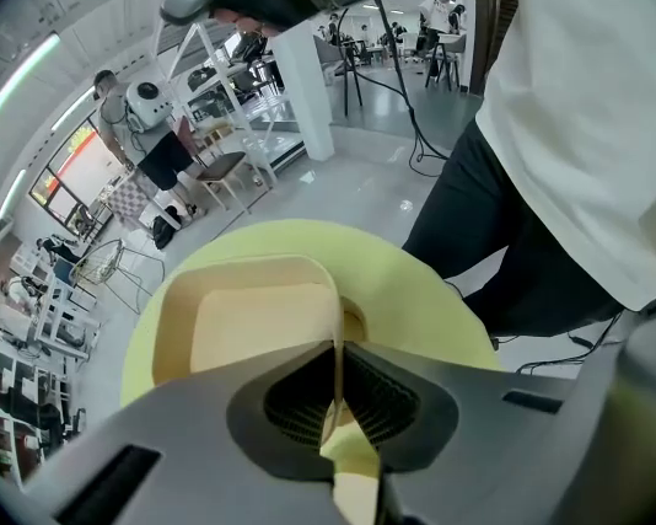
> Tell me the distance between the camera and point (x=192, y=110).
1.88 metres
> How much distance lies between point (x=417, y=145) and point (x=245, y=151), point to point?
1.30 metres
> Along the viewing direction, how far away is point (x=245, y=151)?
1.27 metres
> Can you tell if point (x=249, y=218) is more than 1 metre away from the camera?
yes
> Which of point (x=210, y=116) and point (x=417, y=145) is the camera farther from?
point (x=210, y=116)
